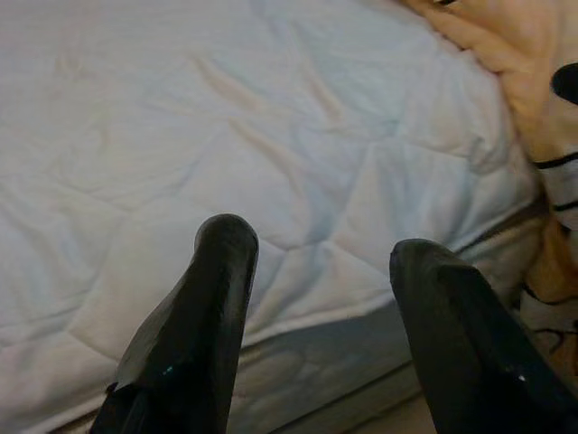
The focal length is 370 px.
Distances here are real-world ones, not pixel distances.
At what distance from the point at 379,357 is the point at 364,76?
29.1 cm

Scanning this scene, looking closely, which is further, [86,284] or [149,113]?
[149,113]

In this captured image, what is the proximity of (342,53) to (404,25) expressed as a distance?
8.2 cm

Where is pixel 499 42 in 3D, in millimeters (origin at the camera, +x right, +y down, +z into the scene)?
(185, -157, 322)

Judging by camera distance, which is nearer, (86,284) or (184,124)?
(86,284)

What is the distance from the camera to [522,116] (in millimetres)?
300

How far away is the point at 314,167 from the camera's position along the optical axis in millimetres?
282

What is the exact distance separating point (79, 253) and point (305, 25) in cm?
32.5

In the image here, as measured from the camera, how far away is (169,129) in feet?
1.02

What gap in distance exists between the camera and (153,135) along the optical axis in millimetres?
308

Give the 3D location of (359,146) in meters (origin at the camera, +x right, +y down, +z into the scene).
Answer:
(0.055, -0.058, 0.293)

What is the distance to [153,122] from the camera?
318 mm

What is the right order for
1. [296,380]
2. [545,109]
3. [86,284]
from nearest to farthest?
[86,284] < [545,109] < [296,380]

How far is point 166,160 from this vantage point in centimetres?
28.9

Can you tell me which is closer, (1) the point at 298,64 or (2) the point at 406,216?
(2) the point at 406,216

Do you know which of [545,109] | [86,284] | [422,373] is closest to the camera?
[422,373]

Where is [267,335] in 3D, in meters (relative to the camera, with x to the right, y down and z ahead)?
(-0.017, 0.087, 0.274)

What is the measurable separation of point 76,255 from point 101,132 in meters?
0.12

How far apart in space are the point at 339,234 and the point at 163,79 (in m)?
0.24

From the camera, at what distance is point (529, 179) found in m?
0.31

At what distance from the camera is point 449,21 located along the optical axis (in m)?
0.37

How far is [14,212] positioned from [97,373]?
0.13 m

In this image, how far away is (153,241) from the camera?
0.836 feet
